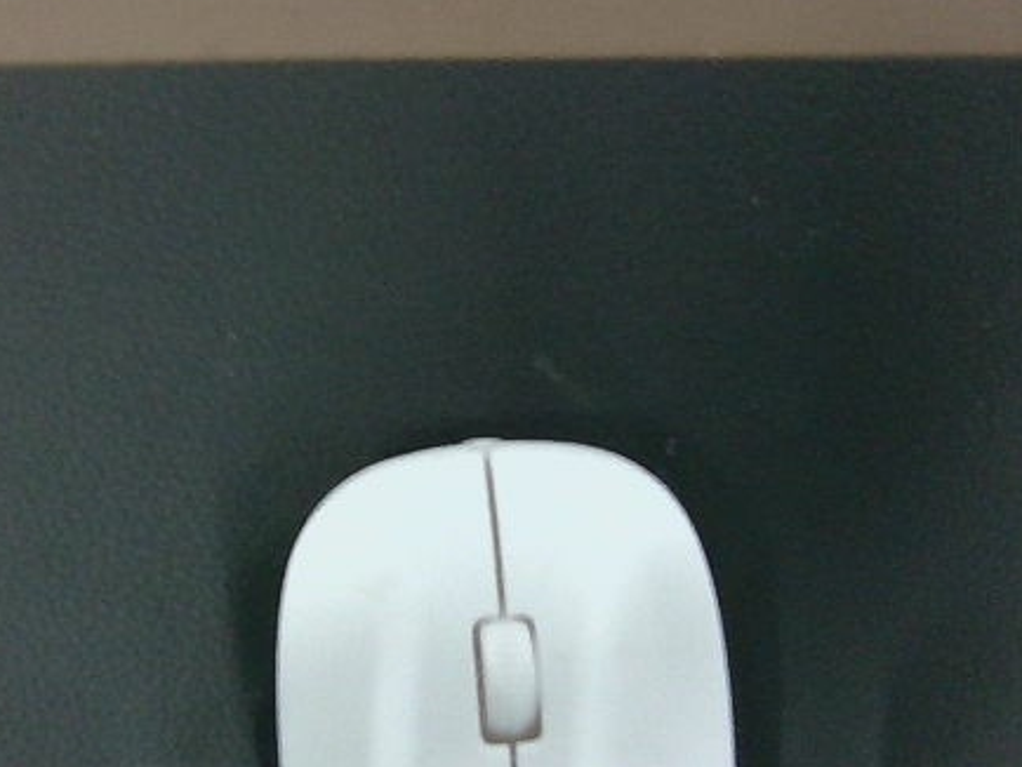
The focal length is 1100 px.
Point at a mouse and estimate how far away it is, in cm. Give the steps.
Pixel: (505, 714)
Endpoints: (279, 747), (733, 747)
Size in pixels = 733 - 279 = 454 px
True size ~ 5.8 cm
Depth = focal length * true size / size in pixels = 1100 * 5.8 / 454 = 14.1 cm
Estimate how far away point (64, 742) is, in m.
0.155
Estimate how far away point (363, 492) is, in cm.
13.6
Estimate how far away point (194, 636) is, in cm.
15.3
